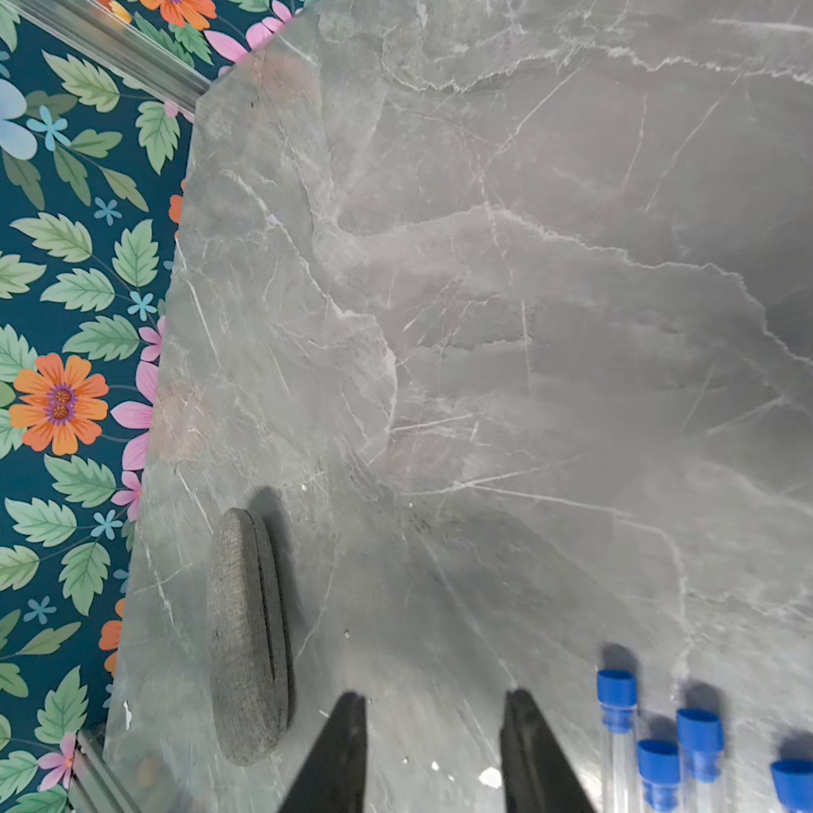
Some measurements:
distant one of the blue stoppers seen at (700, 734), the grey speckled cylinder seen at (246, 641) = the grey speckled cylinder
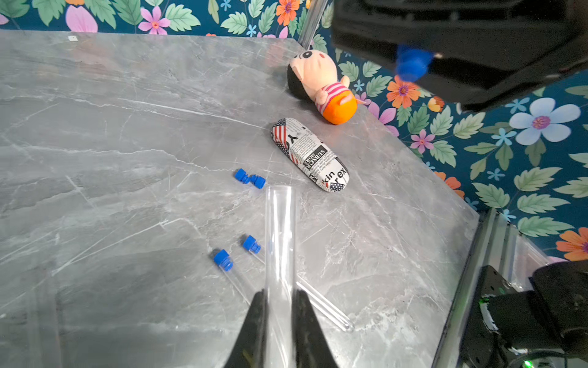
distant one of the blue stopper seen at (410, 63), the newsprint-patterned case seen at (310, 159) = the newsprint-patterned case
